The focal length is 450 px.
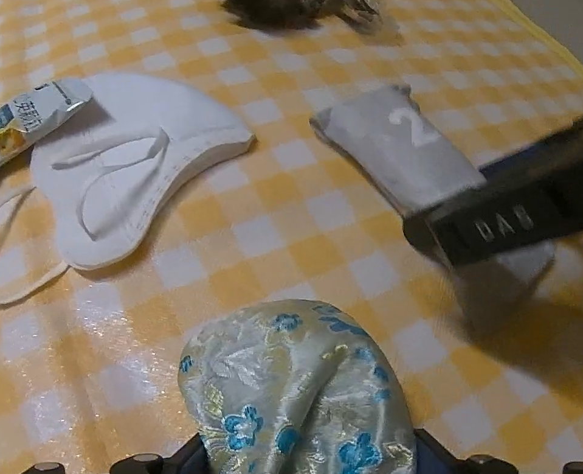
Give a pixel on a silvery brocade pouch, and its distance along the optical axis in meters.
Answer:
(301, 417), 0.125 meters

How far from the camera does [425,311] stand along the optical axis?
0.20 m

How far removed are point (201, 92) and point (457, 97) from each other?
17.3 cm

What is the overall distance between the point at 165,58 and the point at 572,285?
0.29m

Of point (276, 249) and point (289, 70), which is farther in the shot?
point (289, 70)

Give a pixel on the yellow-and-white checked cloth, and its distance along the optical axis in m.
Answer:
(255, 228), 0.209 m

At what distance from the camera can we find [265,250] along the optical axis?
0.20 meters

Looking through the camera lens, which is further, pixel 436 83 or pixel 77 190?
pixel 436 83

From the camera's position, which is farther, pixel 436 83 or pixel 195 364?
pixel 436 83

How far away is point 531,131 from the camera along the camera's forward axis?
0.960 feet

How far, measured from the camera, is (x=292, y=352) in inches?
5.45

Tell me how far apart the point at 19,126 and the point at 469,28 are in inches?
14.53

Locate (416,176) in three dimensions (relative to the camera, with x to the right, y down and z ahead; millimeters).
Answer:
(61, -31, 217)

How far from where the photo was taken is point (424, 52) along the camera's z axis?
0.33 metres

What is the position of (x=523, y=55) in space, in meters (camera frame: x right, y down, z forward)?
(0.209, -0.182, 0.363)

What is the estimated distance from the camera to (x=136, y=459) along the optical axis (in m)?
0.10

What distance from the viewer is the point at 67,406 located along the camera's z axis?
0.506 ft

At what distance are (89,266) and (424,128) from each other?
18.0 centimetres

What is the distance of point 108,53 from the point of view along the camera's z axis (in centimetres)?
28.2
